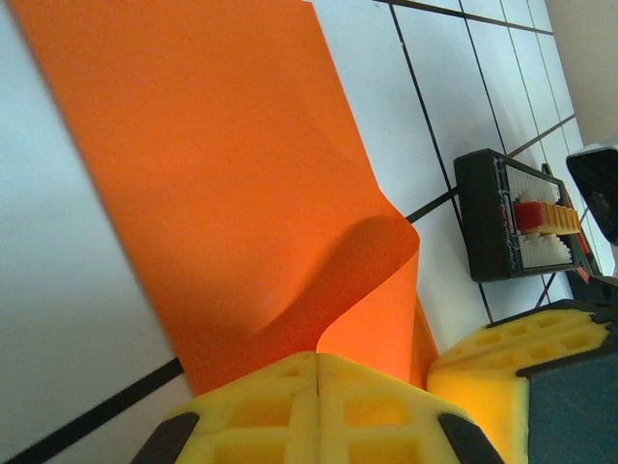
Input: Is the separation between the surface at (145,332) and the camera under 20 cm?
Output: Yes.
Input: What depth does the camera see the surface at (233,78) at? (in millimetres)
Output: About 111 mm.
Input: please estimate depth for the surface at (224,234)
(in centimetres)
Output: About 10.1 cm.
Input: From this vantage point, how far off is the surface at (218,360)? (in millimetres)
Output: About 94 mm.
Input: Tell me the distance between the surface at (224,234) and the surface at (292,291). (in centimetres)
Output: About 2.7 cm.
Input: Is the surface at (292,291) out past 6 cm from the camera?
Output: Yes.
